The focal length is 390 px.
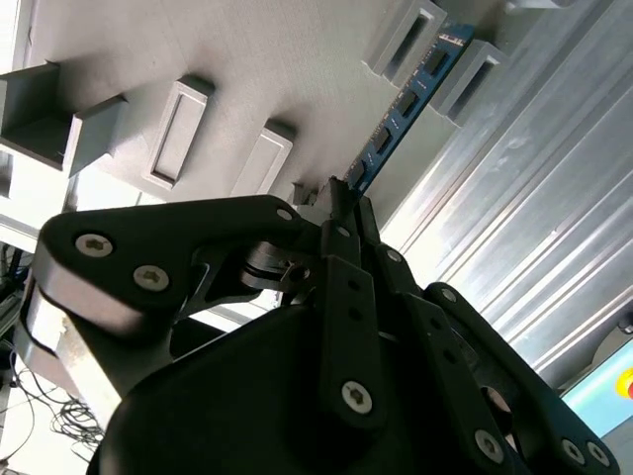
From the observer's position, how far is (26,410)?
154.5 centimetres

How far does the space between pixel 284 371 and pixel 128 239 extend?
0.138ft

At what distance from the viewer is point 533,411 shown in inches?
3.54

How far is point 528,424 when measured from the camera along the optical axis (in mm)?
89

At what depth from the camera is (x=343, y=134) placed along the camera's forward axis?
8.33 inches

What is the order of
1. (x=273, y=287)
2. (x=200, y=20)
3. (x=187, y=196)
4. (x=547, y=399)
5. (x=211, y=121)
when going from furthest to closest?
(x=187, y=196)
(x=211, y=121)
(x=200, y=20)
(x=273, y=287)
(x=547, y=399)

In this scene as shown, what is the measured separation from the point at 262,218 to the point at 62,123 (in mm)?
166

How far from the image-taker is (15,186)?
0.240m

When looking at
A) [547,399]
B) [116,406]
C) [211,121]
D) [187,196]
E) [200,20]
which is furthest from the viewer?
[187,196]

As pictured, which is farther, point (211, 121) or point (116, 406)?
point (211, 121)

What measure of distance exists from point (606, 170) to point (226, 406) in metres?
0.254

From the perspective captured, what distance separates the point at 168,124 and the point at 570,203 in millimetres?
236

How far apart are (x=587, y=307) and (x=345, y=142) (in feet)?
0.703

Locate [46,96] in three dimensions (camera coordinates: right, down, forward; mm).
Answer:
(-137, -70, 198)

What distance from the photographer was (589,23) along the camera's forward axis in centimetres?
18.6

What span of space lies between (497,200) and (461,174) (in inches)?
1.20

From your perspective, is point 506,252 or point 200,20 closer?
point 200,20

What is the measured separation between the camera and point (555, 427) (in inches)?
3.39

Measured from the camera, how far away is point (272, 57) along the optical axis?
0.192 meters

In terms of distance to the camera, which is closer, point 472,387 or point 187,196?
point 472,387

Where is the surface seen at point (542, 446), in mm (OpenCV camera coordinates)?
(49, 46, 84)

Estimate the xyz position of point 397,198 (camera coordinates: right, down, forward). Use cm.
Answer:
(4.9, -2.1, 23.3)

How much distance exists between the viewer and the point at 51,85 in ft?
0.646
